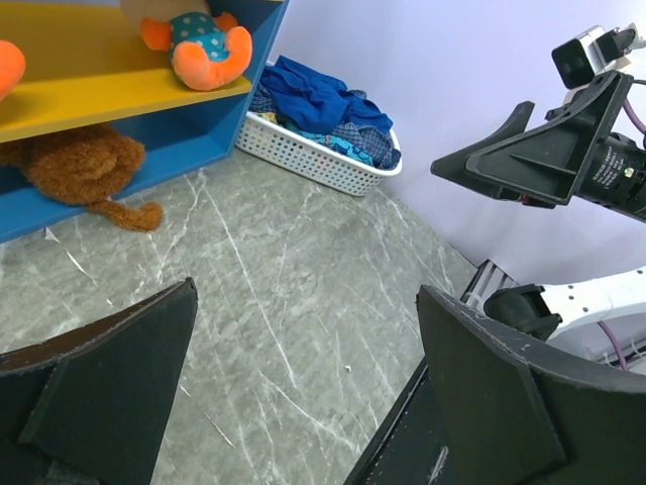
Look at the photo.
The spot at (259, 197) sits 645mm from the camera.
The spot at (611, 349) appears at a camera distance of 777mm.
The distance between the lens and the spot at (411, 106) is 806mm.
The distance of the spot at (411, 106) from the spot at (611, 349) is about 628mm.
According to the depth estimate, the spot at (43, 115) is 358mm from the camera.
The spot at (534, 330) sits 504mm from the camera.
